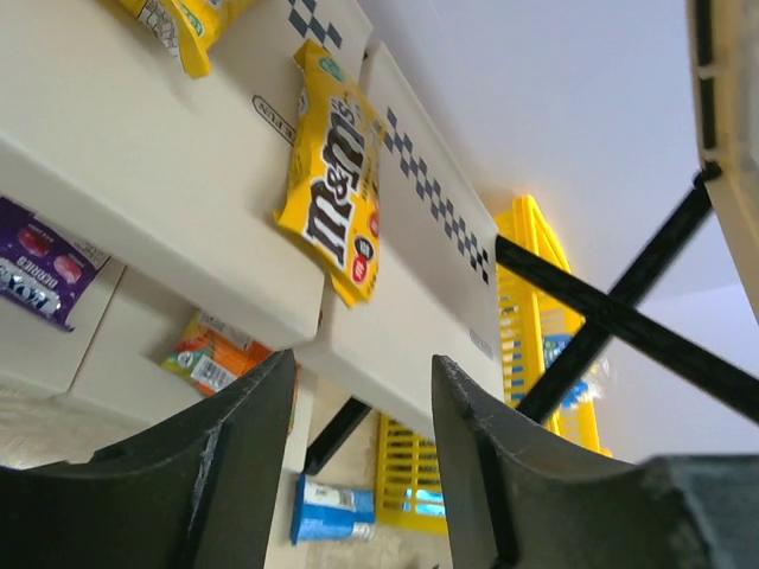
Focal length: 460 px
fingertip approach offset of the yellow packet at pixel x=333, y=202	7.9 centimetres
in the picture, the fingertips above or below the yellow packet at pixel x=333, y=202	below
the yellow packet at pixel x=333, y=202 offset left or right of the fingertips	left: 1.4 centimetres
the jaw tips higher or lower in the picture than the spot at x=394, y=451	higher
